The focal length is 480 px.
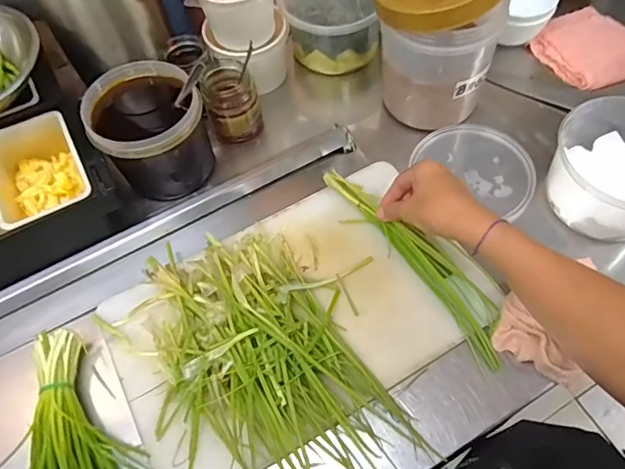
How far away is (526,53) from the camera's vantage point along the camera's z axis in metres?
0.677

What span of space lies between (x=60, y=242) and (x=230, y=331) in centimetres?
22.3

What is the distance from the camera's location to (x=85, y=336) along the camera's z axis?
0.519 metres

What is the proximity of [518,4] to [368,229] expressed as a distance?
1.421 ft

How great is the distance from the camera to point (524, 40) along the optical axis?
0.676 metres

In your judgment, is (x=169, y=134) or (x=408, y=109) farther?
(x=408, y=109)

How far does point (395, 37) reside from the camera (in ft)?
1.725

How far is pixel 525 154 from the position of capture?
0.583 meters

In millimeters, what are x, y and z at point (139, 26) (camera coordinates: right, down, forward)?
(-214, -258, 610)

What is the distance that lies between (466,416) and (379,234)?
0.205m

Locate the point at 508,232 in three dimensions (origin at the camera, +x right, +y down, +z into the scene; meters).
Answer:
(0.166, -0.002, 0.398)

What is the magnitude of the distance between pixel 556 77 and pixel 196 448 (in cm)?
63.5

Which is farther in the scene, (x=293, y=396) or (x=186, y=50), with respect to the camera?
(x=186, y=50)

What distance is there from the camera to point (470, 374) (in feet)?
1.526

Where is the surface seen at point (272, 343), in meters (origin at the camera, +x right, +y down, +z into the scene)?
(-0.037, 0.102, 0.455)

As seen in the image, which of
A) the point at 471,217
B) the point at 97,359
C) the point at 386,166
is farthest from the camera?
the point at 386,166

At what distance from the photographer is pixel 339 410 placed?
0.438 meters

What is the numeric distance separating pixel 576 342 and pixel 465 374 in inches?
5.13

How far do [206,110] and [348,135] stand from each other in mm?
179

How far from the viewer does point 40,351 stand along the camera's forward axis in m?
0.480

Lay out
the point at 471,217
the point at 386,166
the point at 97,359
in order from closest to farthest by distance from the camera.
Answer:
the point at 471,217 < the point at 97,359 < the point at 386,166

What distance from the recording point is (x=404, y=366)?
0.469m

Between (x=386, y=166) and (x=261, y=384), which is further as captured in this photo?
(x=386, y=166)
